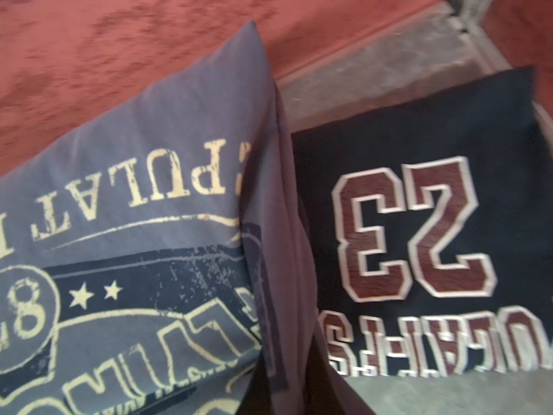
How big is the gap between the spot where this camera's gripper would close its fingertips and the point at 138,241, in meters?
0.073

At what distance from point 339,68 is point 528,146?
0.210 meters

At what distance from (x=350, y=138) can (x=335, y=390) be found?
194 millimetres

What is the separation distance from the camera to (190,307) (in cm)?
10.3

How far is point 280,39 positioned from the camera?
279 mm

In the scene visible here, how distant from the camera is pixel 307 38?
286 millimetres

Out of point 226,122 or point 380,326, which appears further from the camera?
point 380,326

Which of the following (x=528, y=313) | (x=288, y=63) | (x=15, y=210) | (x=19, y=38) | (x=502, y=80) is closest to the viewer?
(x=15, y=210)

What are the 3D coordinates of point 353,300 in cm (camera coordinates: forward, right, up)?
(20.7, 6.9, -7.7)

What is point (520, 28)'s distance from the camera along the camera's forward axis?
0.249 metres

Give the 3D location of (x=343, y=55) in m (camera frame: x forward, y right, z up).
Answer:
(0.299, 0.089, 0.188)

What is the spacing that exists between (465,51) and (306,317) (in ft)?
1.128

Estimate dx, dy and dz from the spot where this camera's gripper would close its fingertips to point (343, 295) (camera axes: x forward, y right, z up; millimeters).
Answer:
(114, 58, -26)

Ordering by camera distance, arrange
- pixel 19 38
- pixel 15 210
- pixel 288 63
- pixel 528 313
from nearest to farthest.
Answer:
pixel 15 210 → pixel 528 313 → pixel 19 38 → pixel 288 63

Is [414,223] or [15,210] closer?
[15,210]

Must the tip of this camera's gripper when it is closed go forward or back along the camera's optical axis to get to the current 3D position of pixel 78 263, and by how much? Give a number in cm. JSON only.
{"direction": "forward", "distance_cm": 1.9}

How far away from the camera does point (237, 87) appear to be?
0.086 meters

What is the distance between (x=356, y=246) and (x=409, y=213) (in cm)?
5.3

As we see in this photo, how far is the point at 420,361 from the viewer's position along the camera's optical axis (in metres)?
0.181

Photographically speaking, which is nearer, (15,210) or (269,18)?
(15,210)

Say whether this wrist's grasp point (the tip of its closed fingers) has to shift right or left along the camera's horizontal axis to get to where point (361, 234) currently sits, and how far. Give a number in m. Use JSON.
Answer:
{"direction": "right", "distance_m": 0.075}

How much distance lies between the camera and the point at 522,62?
0.851ft

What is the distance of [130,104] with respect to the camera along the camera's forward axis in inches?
4.10

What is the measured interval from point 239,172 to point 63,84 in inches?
12.12

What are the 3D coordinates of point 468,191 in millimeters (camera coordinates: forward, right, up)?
(189, 162, 13)

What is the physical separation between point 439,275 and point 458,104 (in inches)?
5.39

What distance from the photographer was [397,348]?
0.607 feet
